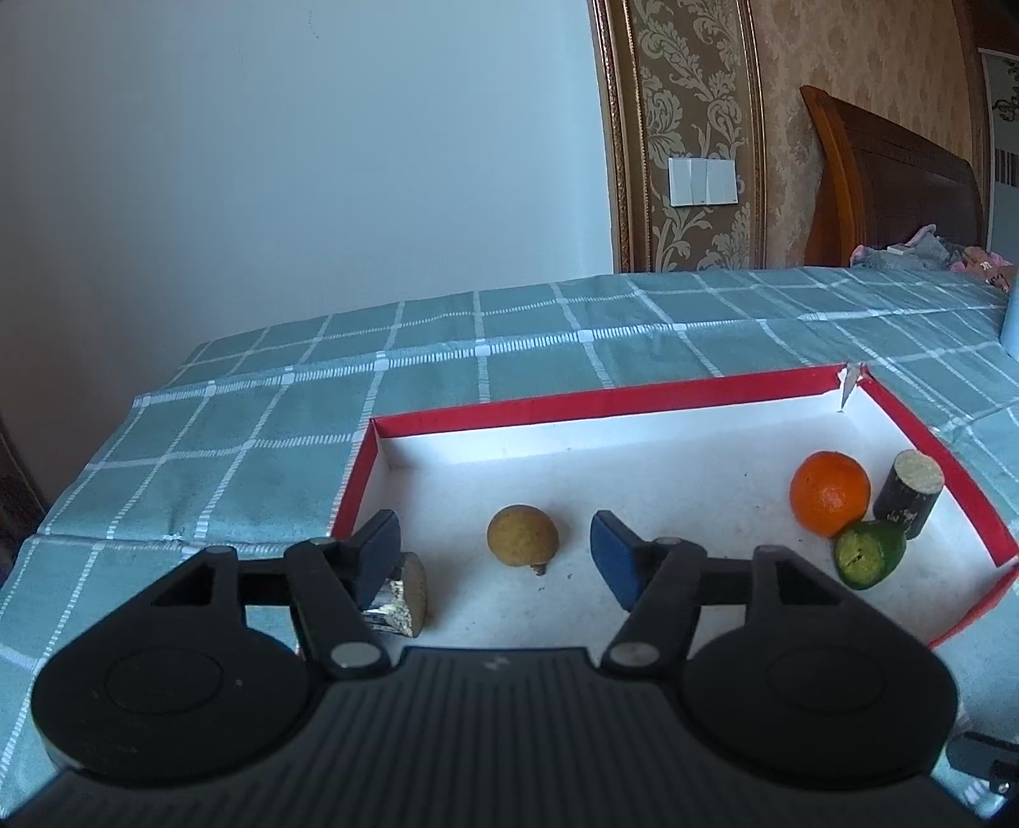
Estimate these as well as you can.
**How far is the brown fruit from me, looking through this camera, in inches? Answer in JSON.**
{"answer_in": 7.6}

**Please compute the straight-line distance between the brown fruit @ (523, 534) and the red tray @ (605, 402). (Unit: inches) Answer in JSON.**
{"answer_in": 4.1}

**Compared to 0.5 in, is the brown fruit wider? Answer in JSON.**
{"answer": true}

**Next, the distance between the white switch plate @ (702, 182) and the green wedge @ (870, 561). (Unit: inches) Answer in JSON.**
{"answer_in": 31.3}

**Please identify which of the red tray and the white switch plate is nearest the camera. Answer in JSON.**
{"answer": "red tray"}

